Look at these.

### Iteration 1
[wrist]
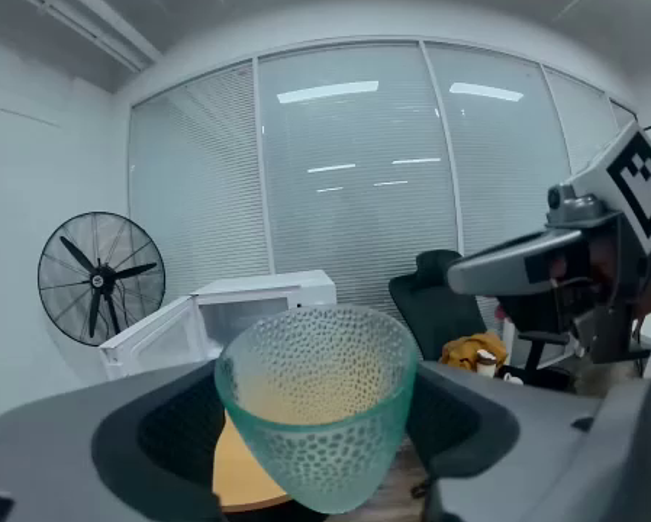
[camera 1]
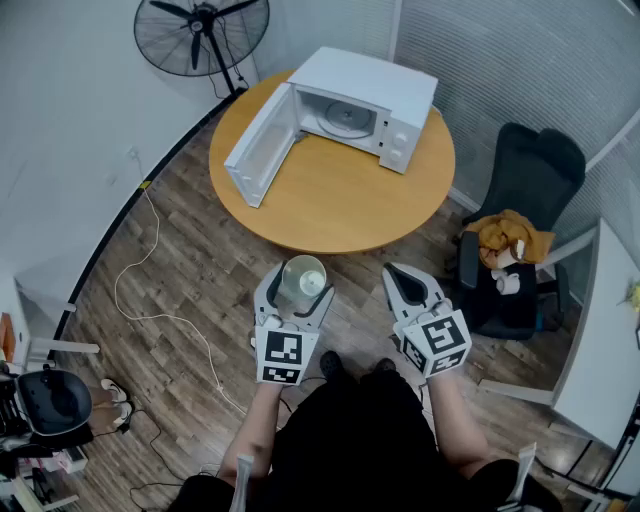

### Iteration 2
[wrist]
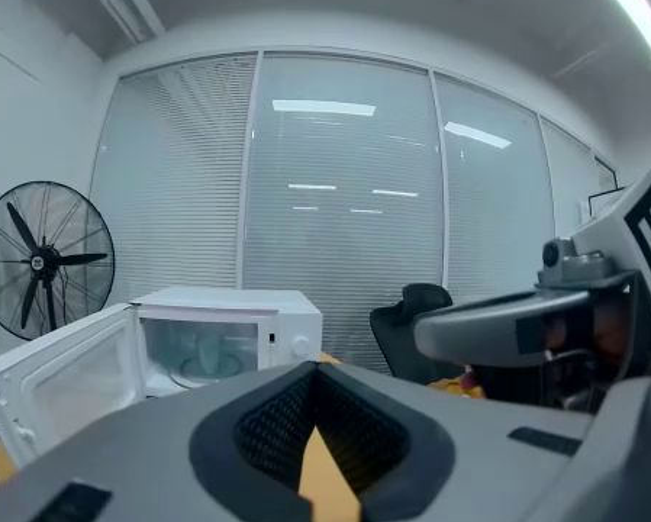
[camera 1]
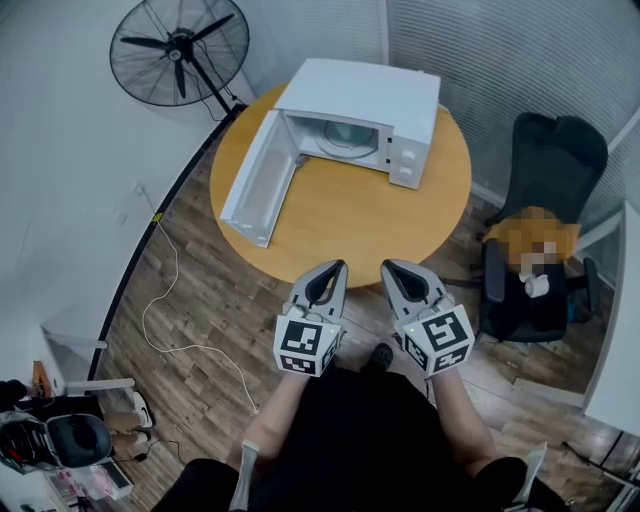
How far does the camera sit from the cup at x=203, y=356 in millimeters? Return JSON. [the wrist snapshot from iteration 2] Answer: {"estimate_mm": 485}
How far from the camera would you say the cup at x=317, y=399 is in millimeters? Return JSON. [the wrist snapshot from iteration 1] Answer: {"estimate_mm": 111}
